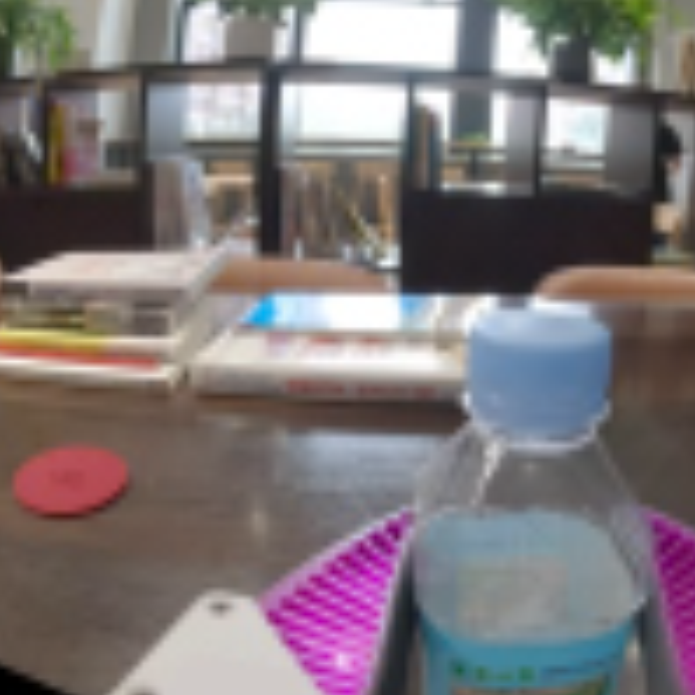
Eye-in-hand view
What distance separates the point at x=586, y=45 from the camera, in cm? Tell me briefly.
The z-distance from the camera to the point at x=586, y=45 is 160.1 cm.

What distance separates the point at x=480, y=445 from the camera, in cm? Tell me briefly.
The z-distance from the camera to the point at x=480, y=445 is 13.8 cm.

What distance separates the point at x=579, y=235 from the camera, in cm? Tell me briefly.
The z-distance from the camera to the point at x=579, y=235 is 165.6 cm.

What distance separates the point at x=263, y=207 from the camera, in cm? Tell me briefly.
The z-distance from the camera to the point at x=263, y=207 is 163.1 cm.

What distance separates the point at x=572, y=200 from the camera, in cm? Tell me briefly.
The z-distance from the camera to the point at x=572, y=200 is 162.3 cm.

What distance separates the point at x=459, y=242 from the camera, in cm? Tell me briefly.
The z-distance from the camera to the point at x=459, y=242 is 166.0 cm.

